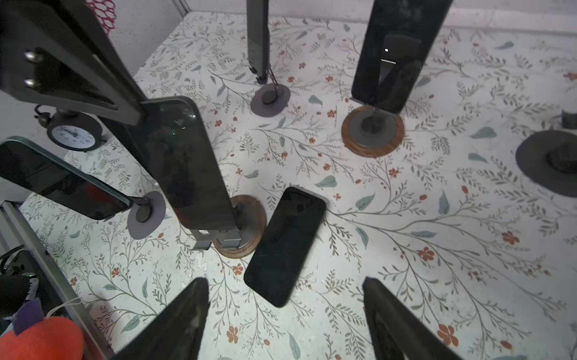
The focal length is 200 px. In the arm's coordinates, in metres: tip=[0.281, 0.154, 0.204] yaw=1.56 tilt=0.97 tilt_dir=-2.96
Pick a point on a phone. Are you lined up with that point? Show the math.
Phone: pixel (273, 269)
Spot straight below the gripper: (324, 285)
Error right in the image ≈ -0.067 m
Error up in the image ≈ 0.020 m
Image right, in the arm's axes = (cos(yaw), sin(yaw)) = (cos(1.56), sin(1.56)) = (0.011, 1.000)
Image up, in the arm's axes = (-sin(yaw), cos(yaw)) = (-1.000, 0.011)
Move = error right · image right + error up · image up = -0.067 · (0.011, 1.000) + 0.020 · (-1.000, 0.011) = (-0.021, -0.067) m
Target = tip + move = (0.281, 0.154) + (-0.021, -0.067) = (0.260, 0.087) m
Length of the move = √((-0.021)² + (-0.067)²) = 0.070 m
Lined up (within 0.02 m)? 0.070 ≥ 0.02, so no
